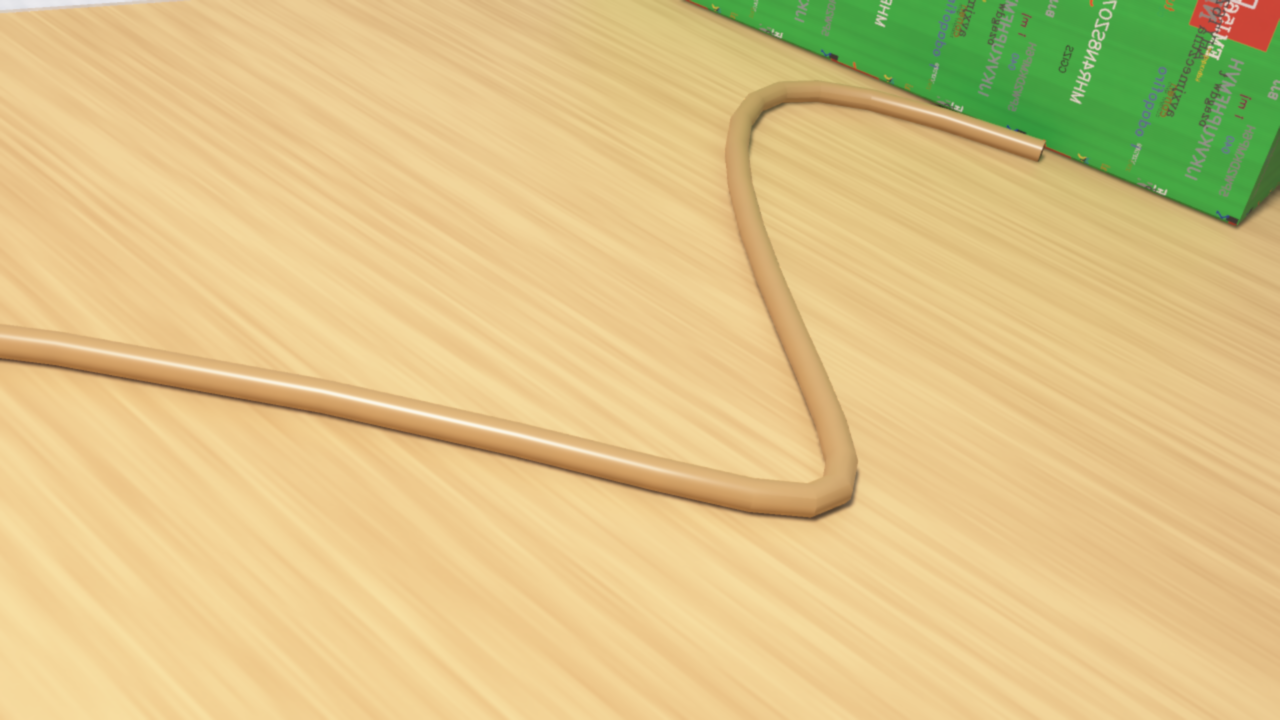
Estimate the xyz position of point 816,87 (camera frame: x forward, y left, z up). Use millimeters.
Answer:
(388, -45, 69)

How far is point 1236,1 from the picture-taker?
0.35m

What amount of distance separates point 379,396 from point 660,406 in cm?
4.9

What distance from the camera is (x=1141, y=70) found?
367mm

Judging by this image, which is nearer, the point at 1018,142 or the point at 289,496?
the point at 289,496

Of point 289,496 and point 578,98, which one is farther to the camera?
point 578,98

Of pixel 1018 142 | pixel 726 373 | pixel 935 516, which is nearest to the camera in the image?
pixel 935 516

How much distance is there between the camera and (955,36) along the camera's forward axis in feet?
1.29

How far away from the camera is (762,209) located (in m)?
0.33

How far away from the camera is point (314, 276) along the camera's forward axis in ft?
0.92

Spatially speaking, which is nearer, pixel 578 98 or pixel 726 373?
pixel 726 373

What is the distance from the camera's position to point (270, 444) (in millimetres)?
236

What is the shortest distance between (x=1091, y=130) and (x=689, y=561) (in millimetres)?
203

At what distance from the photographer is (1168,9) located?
1.177ft

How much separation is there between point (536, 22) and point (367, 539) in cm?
21.8

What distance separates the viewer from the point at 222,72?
34.7 cm

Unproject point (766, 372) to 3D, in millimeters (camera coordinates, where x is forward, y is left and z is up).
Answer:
(278, -23, -2)

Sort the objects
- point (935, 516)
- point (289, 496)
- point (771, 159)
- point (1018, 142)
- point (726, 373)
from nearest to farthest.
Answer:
point (289, 496)
point (935, 516)
point (726, 373)
point (771, 159)
point (1018, 142)

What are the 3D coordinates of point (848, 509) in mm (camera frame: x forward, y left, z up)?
(247, -34, -24)

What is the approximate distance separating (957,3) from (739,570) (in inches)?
8.31

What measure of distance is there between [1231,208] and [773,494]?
184mm

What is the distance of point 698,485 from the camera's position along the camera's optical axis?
239 millimetres

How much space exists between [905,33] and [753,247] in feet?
0.39
